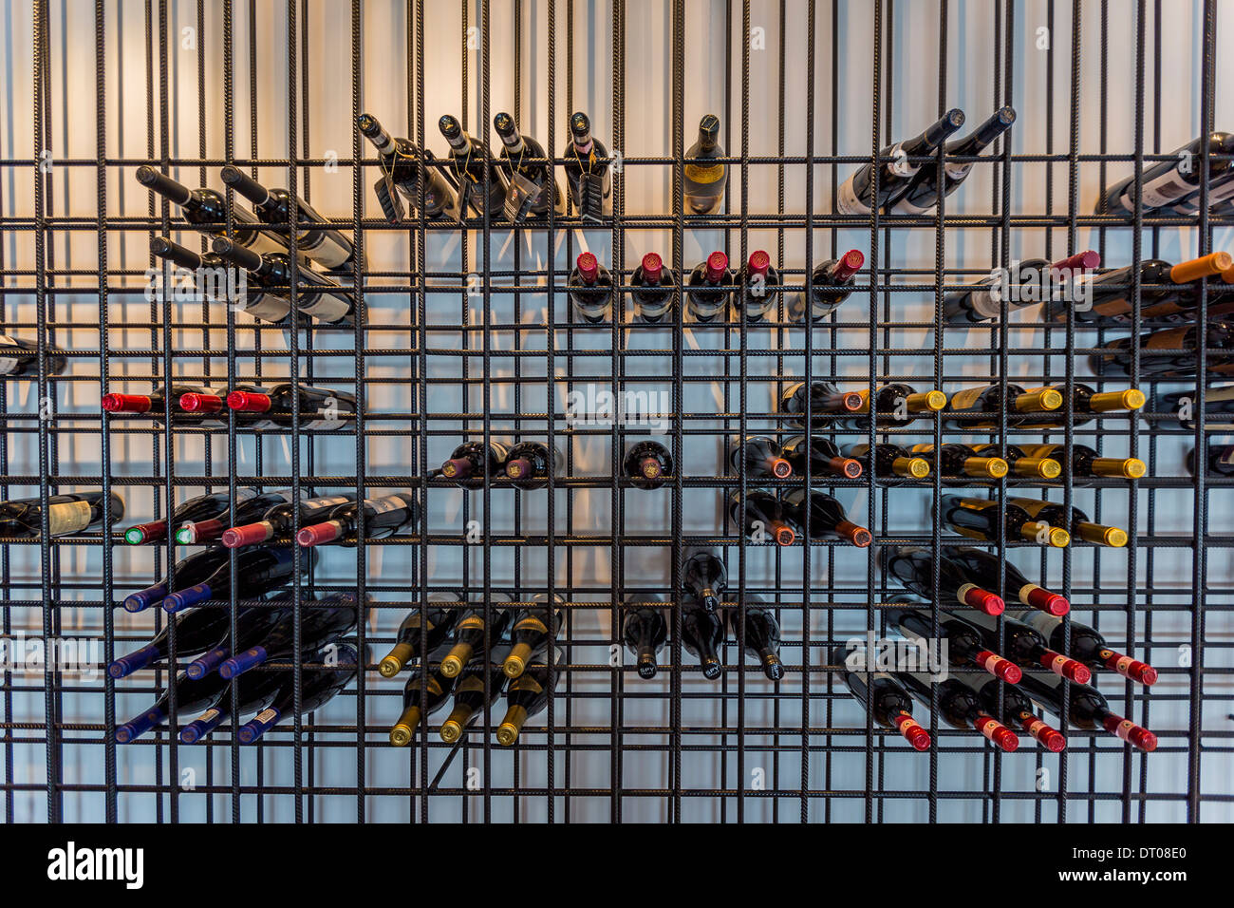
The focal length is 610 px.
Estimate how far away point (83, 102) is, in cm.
90.4
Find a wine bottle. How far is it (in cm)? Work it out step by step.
Pixel: (186, 640)
Edges: (107, 672), (268, 609)
Span in the image = √((268 − 107)² + (672 − 609)²) = 173 px
Real span ≈ 23.0 cm
Distance from the camera = focal length × real span / span in the image = 610 × 23.0 / 173 = 81.1 cm
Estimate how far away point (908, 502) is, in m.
0.904
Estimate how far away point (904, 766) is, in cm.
91.9
